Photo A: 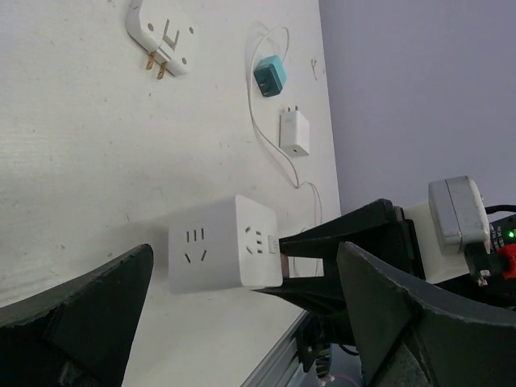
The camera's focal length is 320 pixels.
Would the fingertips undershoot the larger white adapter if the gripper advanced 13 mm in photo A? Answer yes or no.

yes

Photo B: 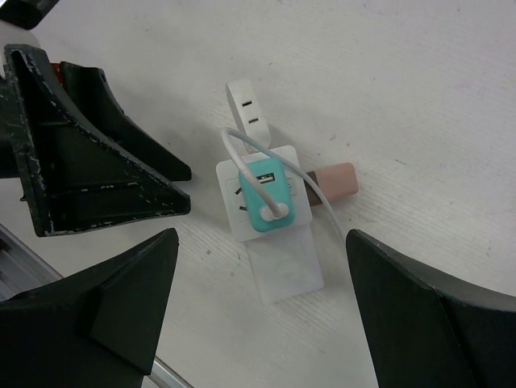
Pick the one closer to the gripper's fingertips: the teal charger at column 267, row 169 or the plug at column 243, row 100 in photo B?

teal charger

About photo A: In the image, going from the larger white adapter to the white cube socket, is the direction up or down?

up

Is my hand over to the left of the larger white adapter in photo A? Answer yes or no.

no

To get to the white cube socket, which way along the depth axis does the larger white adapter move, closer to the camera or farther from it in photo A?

farther

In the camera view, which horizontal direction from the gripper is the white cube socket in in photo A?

right

